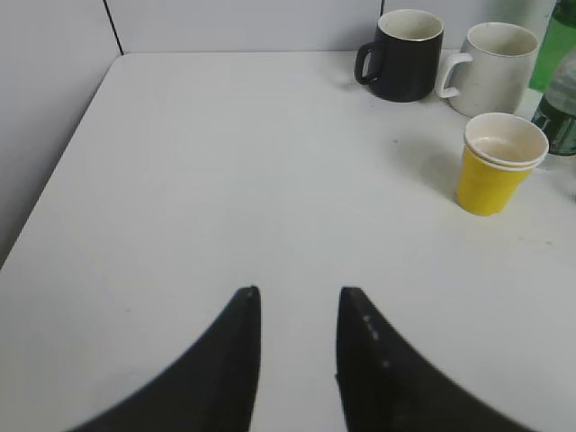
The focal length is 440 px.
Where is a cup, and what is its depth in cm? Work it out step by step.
Location: (490, 69)
Edges: (470, 116), (501, 22)
Apparent span = sqrt((501 - 470)^2 + (116 - 22)^2) = 99 px
Real span ≈ 12.0 cm
Distance from the camera = focal length * real span / apparent span = 440 * 12.0 / 99 = 53.3 cm
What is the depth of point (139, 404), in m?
0.07
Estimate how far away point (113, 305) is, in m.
0.39
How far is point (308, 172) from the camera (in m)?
0.50
